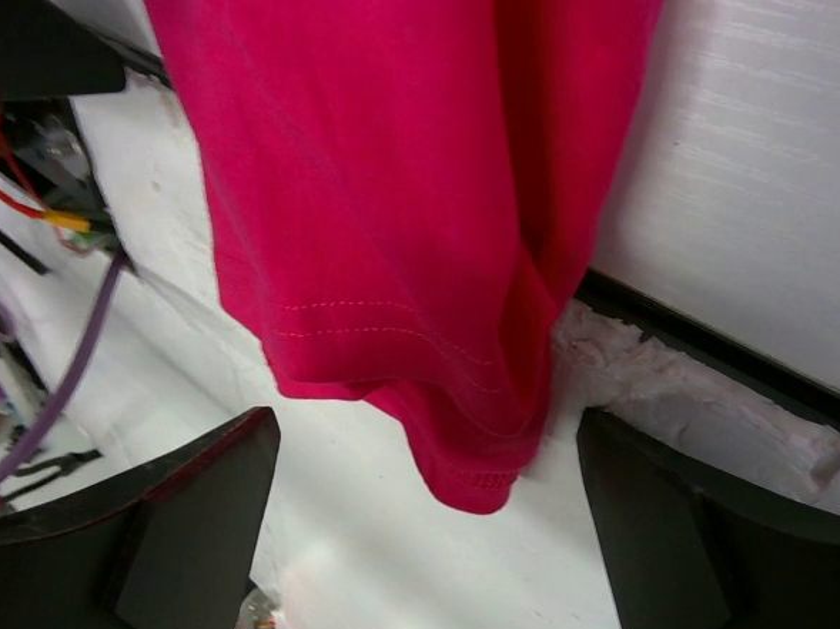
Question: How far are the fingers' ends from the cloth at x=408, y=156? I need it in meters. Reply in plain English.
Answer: Around 0.076 meters to the cloth at x=408, y=156.

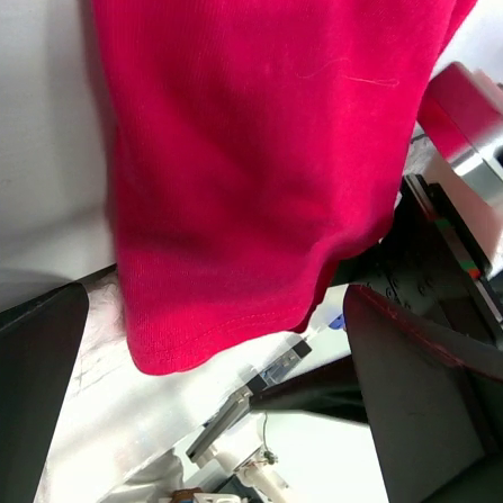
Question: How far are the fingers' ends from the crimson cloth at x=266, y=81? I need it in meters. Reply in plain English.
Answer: Around 0.074 meters to the crimson cloth.

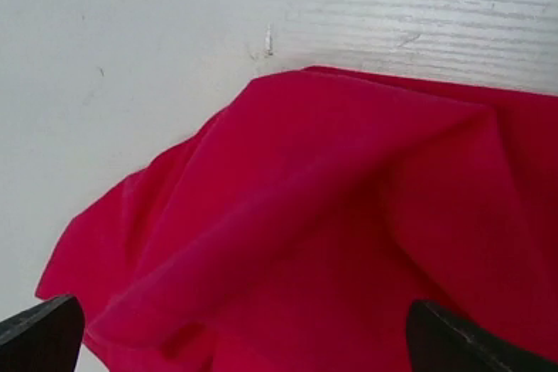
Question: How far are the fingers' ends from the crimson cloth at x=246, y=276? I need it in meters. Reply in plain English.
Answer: Around 0.091 meters to the crimson cloth.

